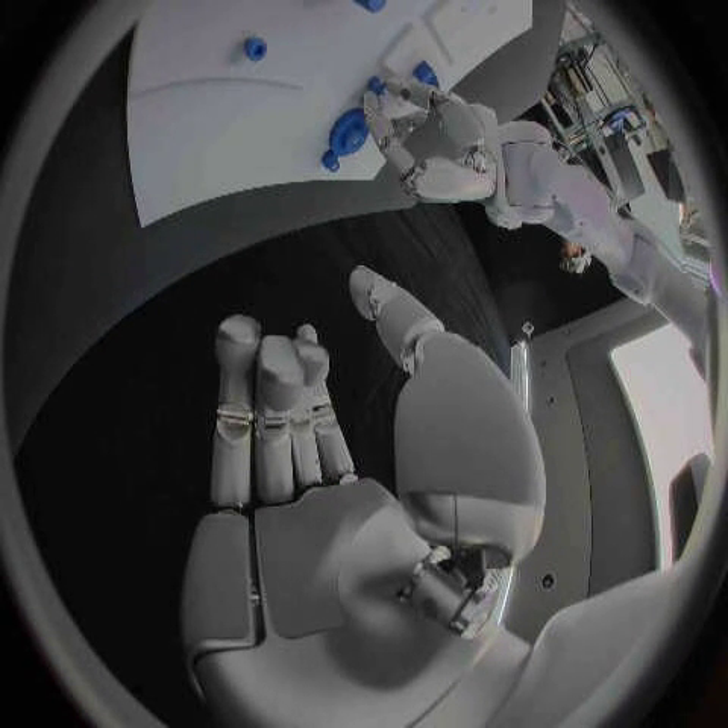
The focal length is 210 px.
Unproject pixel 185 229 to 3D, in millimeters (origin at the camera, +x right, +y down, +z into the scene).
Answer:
(-192, -120, 162)

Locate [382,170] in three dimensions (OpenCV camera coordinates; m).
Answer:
(0.052, -0.327, 0.360)

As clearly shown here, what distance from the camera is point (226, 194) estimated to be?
173mm

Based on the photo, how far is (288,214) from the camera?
29.7 cm

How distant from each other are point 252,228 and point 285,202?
5.9cm

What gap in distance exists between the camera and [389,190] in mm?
472

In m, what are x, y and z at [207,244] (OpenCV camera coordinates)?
(-0.200, -0.126, 0.210)

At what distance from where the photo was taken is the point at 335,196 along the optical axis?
347 mm

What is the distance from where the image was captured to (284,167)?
0.641 ft

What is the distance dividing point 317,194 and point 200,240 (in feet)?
0.657

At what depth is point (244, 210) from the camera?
8.51 inches

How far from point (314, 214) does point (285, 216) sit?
0.266 ft

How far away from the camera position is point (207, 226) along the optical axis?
0.612 ft

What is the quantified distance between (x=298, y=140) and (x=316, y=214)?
193 mm

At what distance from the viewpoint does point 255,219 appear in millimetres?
247

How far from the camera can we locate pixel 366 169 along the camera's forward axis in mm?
313

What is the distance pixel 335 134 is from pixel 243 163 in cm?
11.2
